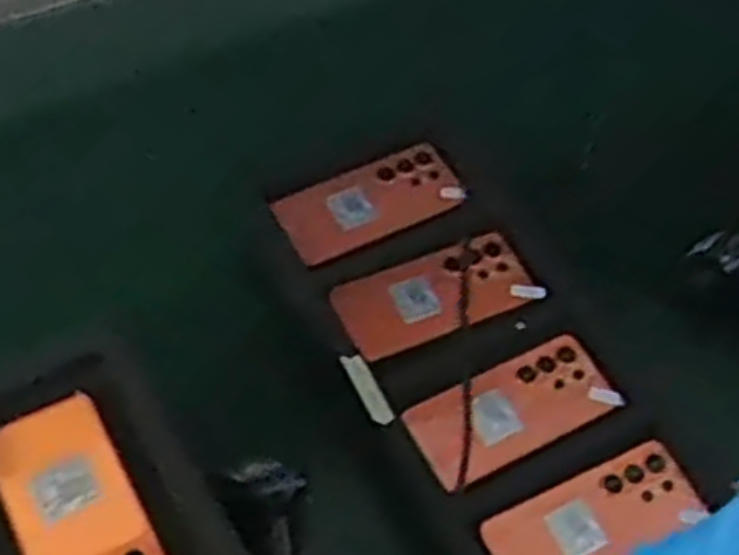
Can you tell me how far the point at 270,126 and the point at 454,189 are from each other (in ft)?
2.643

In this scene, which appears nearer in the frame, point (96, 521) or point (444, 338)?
point (96, 521)

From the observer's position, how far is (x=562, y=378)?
2.740 feet

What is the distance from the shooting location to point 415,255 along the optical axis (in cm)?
91.8

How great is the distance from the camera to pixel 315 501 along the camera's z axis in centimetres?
79.5

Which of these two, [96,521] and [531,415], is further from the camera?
[531,415]

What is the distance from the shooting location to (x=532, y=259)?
0.958 metres

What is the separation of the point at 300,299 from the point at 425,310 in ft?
0.334

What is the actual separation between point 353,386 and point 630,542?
23.7cm

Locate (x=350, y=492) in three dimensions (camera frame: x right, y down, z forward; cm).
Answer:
(-1.4, 16.4, 79.9)

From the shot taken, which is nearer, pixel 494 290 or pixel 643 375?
pixel 494 290

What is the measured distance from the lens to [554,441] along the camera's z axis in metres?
0.809

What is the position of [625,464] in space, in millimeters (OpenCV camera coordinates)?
(195, 143, 797)

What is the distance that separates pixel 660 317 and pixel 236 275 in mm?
387

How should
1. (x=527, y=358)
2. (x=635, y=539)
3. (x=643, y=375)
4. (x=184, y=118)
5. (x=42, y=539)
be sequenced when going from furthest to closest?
(x=184, y=118), (x=643, y=375), (x=527, y=358), (x=635, y=539), (x=42, y=539)

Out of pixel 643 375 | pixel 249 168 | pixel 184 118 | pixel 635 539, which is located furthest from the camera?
pixel 249 168

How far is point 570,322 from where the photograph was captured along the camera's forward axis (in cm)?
87.1

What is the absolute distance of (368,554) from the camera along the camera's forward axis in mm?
765

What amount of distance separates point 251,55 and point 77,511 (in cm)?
107.2

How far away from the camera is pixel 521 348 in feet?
2.808

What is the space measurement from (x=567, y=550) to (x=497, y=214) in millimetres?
314

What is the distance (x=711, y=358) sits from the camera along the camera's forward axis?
95.7 centimetres

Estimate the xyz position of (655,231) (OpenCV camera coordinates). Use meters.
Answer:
(0.245, -0.040, 0.899)
